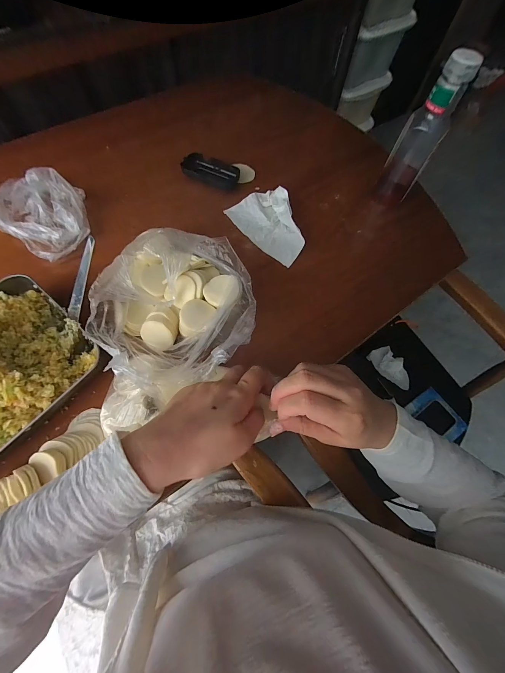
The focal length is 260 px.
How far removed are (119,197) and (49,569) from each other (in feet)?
1.731

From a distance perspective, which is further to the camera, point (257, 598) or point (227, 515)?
point (227, 515)

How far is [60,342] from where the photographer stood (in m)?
0.360

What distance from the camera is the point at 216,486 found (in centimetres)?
51.9

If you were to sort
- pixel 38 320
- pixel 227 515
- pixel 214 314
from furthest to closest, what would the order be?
pixel 227 515
pixel 38 320
pixel 214 314

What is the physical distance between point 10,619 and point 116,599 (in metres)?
0.309

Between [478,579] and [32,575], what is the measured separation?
0.324m

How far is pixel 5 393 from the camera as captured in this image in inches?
11.58

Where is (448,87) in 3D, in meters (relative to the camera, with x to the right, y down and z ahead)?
(0.270, -0.343, 0.365)

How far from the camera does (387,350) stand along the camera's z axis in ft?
2.486

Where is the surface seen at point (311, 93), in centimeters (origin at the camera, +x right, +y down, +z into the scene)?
(23.0, -94.3, 102.6)

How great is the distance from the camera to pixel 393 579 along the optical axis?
0.730 ft

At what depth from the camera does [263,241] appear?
0.459m

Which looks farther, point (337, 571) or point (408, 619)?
point (337, 571)

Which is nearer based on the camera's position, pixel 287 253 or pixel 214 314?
pixel 214 314

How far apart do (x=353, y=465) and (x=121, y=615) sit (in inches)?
15.40

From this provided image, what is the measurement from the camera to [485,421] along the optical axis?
4.086 feet

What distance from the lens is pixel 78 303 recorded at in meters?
0.328

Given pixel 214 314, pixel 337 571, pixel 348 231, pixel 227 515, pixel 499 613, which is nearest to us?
pixel 499 613

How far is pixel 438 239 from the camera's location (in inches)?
18.03

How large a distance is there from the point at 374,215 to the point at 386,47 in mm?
1098

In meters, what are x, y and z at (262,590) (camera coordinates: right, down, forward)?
(0.009, 0.228, 0.238)

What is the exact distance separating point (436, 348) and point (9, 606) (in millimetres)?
1730
